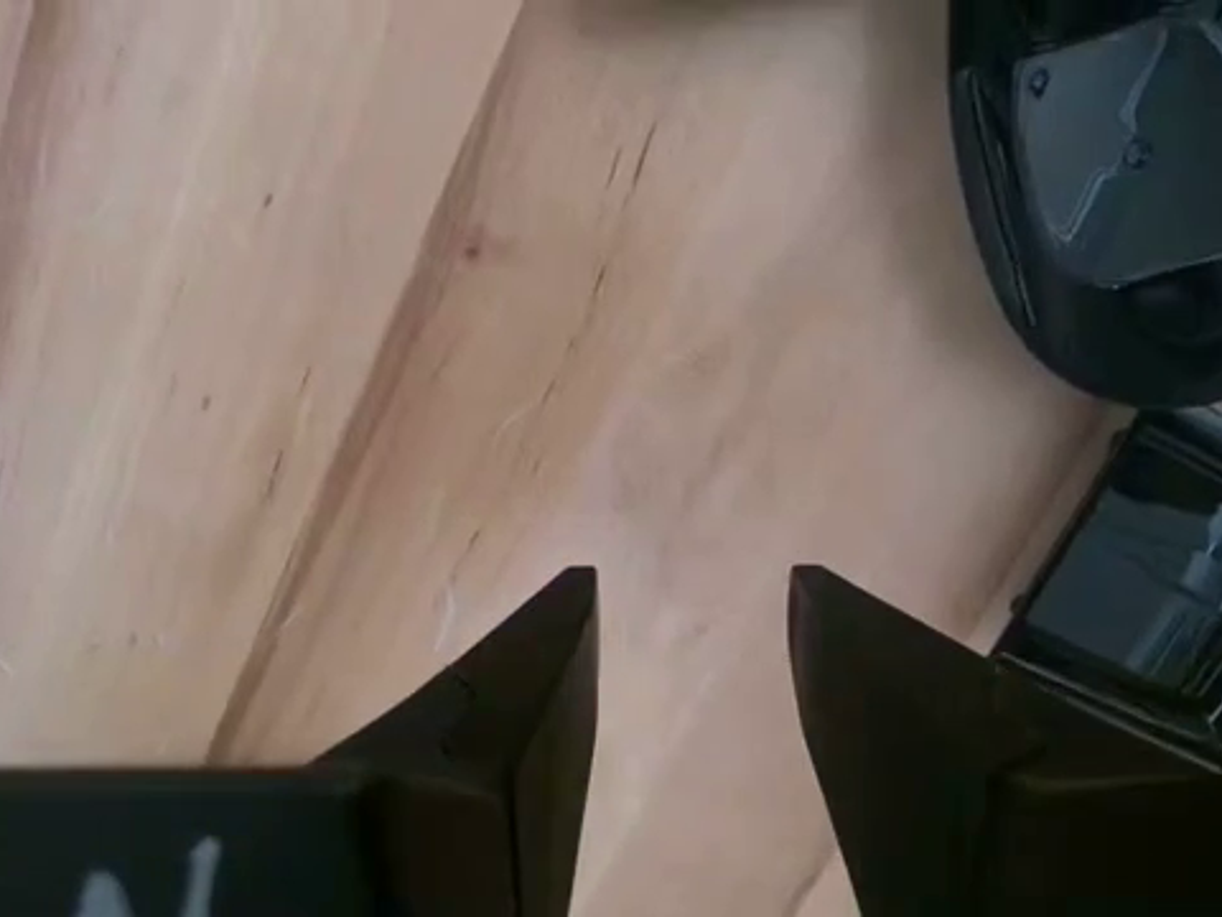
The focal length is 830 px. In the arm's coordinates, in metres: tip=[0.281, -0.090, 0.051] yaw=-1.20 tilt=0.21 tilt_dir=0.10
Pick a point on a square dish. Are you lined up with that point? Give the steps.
Square dish: pixel (1195, 599)
Going straight down, the gripper lands at: (658, 515)
Offset right in the picture ≈ 0.110 m
Offset up in the picture ≈ -0.017 m
Picture right, in the arm's axes = (cos(yaw), sin(yaw)) = (cos(-1.20), sin(-1.20)) = (0.362, -0.932)
Picture up, in the arm's axes = (-sin(yaw), cos(yaw)) = (0.932, 0.362)
Move = offset right × picture right + offset up × picture up = 0.110 × (0.362, -0.932) + (-0.017) × (0.932, 0.362) = (0.024, -0.109) m
Target = tip + move = (0.281, -0.090) + (0.024, -0.109) = (0.305, -0.199) m
Length of the move = √(0.024² + (-0.109)²) = 0.112 m
Lined up (within 0.02 m)? 0.112 ≥ 0.02, so no
